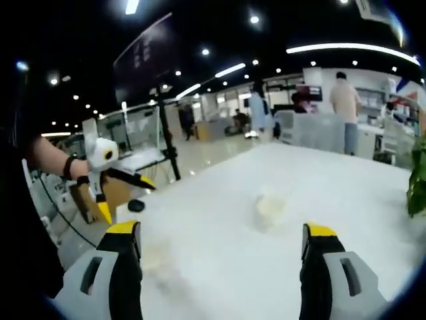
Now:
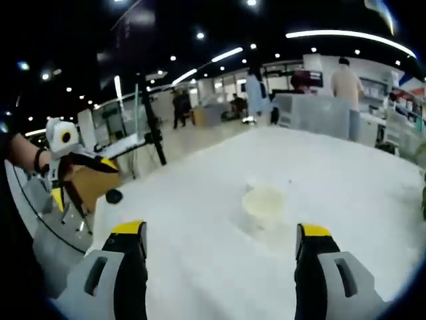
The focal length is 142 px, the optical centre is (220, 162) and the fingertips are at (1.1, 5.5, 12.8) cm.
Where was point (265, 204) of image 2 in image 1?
[272, 212]
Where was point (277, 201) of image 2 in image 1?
[283, 208]
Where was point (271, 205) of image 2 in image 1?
[277, 212]
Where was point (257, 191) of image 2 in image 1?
[265, 200]
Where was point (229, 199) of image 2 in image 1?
[242, 207]
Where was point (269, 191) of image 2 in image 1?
[276, 200]
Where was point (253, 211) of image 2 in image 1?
[261, 218]
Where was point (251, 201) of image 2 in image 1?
[260, 209]
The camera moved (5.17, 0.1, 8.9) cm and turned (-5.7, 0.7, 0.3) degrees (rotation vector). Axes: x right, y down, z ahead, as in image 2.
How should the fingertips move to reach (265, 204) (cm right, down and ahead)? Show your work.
Same point in image 1: (272, 212)
Lens distortion: too large to triangulate
Depth by eye: about 22.0 cm
Right of the camera: about 7.6 cm
Down from the camera: about 7.1 cm
From the fingertips = (right, down, depth) - fingertips = (7.6, 7.1, 22.0) - (1.1, 5.5, 12.8) = (6.5, 1.6, 9.2) cm
Would the fingertips close on that exact spot? no
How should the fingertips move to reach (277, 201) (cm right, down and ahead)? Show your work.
Same point in image 1: (283, 208)
Lens distortion: too large to triangulate
Depth by eye: about 22.3 cm
Right of the camera: about 9.9 cm
Down from the camera: about 6.6 cm
From the fingertips = (right, down, depth) - fingertips = (9.9, 6.6, 22.3) - (1.1, 5.5, 12.8) = (8.8, 1.1, 9.5) cm
Would the fingertips close on that exact spot? no
